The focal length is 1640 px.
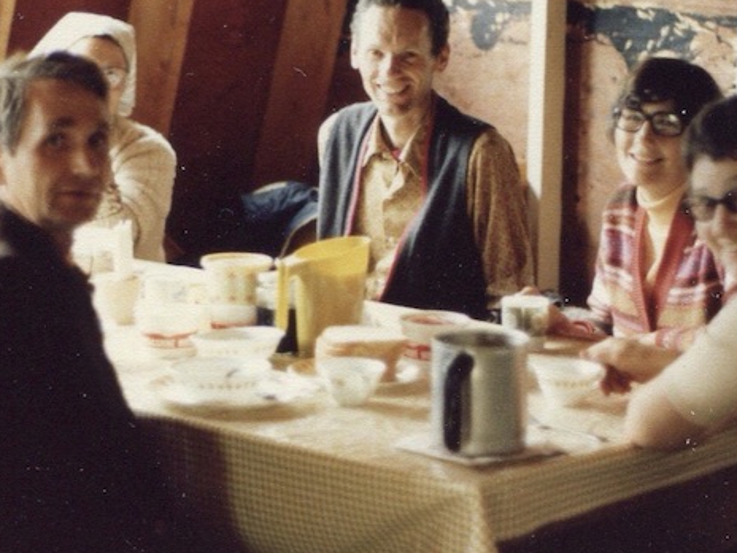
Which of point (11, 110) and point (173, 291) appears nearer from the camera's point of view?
point (11, 110)

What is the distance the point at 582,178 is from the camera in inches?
217

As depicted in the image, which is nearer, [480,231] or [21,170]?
[21,170]

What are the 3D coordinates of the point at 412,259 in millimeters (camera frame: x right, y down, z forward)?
(96, -37, 3630)

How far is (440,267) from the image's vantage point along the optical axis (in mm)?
3642

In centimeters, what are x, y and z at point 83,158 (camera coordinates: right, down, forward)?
(-41, -17, 236)

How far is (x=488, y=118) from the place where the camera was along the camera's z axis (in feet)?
18.8

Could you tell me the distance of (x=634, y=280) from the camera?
3.09 metres

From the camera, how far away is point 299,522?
2.35 meters

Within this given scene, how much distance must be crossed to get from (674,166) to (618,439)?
2.64 feet

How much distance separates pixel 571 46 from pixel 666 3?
0.41 meters

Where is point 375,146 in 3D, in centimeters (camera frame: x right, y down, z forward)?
(2, -30, 375)

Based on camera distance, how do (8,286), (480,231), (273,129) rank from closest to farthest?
(8,286) < (480,231) < (273,129)

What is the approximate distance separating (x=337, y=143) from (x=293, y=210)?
1.78 meters

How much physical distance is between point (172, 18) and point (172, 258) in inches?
33.0

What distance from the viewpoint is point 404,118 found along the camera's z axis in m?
3.67

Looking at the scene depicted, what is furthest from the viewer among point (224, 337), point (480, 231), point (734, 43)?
point (734, 43)

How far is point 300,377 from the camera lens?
271 centimetres

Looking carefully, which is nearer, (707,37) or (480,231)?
(480,231)

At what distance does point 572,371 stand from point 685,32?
2.71 m

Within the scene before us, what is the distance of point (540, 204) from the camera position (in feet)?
17.8

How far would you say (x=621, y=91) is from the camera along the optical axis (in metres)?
3.05

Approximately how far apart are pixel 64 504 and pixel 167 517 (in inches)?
9.7
